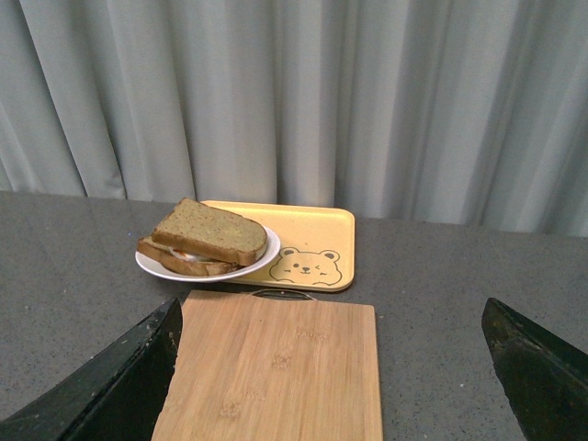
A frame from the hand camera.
**Question:** How long would a straight line from the plate at (152,267) to the surface at (78,252) be (centimeters)? Answer in a sentence.
**Answer:** The distance of the plate at (152,267) from the surface at (78,252) is about 21.1 cm.

**Question:** Need depth of the plate at (152,267) from the camera. (Unit: centimeters) Tell me briefly.
**Answer:** The plate at (152,267) sits 47.9 cm from the camera.

**Question:** i need the depth for the surface at (420,44)
(Unit: centimeters) Answer in a sentence.
**Answer:** The camera's distance to the surface at (420,44) comes out to 56.6 cm.

**Question:** whether the surface at (242,366) is farther from the viewer than the surface at (446,172)
Answer yes or no.
**Answer:** no

**Question:** If you measured straight from the surface at (446,172) to the surface at (471,278) with a ruler, what would you get (centimeters)? Reply in plain English.
**Answer:** Straight-line distance, the surface at (446,172) to the surface at (471,278): 20.9 cm.

**Question:** Check: the surface at (78,252) nearer than 100 cm to camera? Answer yes or no.
**Answer:** yes

**Question:** Is the surface at (159,312) less than 6 cm from the camera? Answer yes or no.
**Answer:** no

